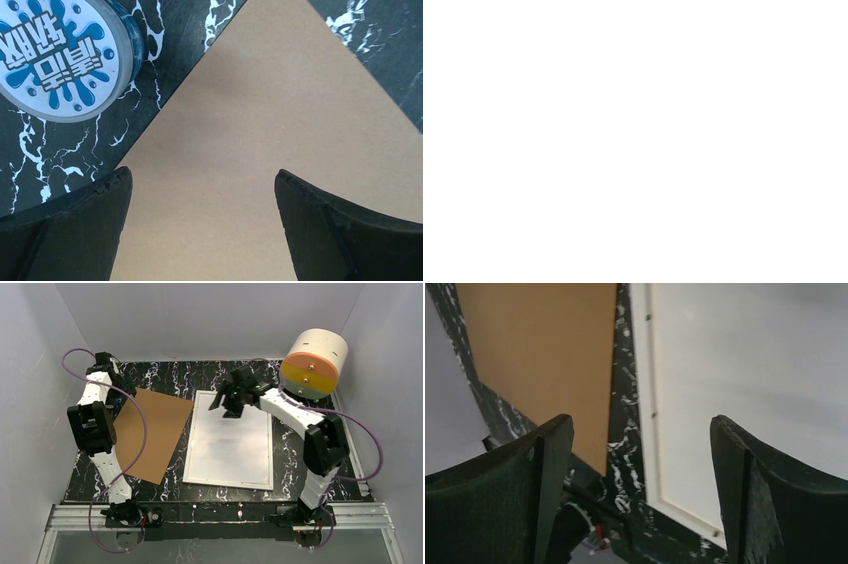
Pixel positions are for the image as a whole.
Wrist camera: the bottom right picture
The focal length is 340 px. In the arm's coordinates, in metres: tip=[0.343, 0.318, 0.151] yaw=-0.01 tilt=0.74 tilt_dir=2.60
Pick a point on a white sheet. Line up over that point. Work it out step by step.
White sheet: pixel (808, 348)
Spot straight below the gripper: (755, 336)
Offset right in the image: about 0.036 m
Offset up in the image: about 0.000 m
Image right, in the arm's axes = (cos(yaw), sin(yaw)) = (cos(-0.01), sin(-0.01)) = (1.000, -0.010)
Image up, in the arm's axes = (-sin(yaw), cos(yaw)) = (0.010, 1.000)
Move = offset right * image right + offset up * image up = 0.036 * (1.000, -0.010) + 0.000 * (0.010, 1.000) = (0.036, 0.000) m
Target = tip + move = (0.343, 0.318) + (0.036, 0.000) = (0.379, 0.318) m
Distance to move = sqrt(0.036^2 + 0.000^2) = 0.036 m
Lined up before the move (within 0.02 m)? 0.036 >= 0.02, so no
